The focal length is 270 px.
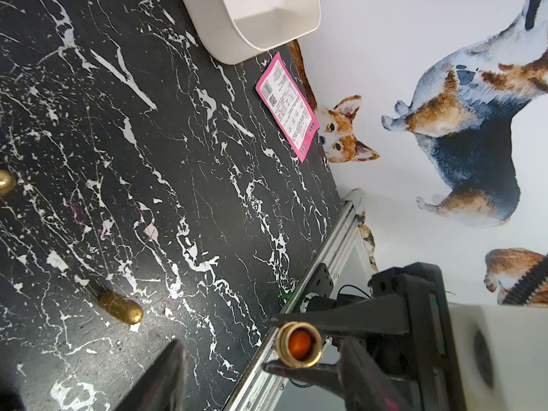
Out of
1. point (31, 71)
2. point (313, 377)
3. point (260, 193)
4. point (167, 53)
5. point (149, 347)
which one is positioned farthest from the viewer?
point (260, 193)

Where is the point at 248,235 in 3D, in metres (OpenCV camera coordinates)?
(-0.043, 0.044, 0.431)

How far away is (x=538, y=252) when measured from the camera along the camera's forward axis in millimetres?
541

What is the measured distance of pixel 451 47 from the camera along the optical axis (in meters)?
0.450

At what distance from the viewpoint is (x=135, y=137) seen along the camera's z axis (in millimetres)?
304

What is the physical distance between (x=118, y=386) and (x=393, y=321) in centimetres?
28.7

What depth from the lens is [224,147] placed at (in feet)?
1.316

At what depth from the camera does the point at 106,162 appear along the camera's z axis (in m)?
0.281

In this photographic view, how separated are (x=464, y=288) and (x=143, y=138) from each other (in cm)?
75.5

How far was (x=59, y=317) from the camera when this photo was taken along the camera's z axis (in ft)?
0.808

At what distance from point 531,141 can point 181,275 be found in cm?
58.7

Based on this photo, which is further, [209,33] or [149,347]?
[209,33]

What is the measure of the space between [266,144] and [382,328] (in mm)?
367

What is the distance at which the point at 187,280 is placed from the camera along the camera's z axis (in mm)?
346

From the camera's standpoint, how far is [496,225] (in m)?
0.554

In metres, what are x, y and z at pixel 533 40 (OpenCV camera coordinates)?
(0.375, -0.225, 0.398)

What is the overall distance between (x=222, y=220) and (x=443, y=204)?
1.586 feet

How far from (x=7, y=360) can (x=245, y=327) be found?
0.894 ft

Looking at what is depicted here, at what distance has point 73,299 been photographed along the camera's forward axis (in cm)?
25.5

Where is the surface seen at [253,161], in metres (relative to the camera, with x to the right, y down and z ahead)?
(-0.036, -0.069, 0.446)

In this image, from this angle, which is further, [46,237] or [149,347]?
[149,347]

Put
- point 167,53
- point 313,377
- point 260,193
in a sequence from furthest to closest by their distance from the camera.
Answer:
1. point 260,193
2. point 167,53
3. point 313,377

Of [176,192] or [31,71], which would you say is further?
[176,192]
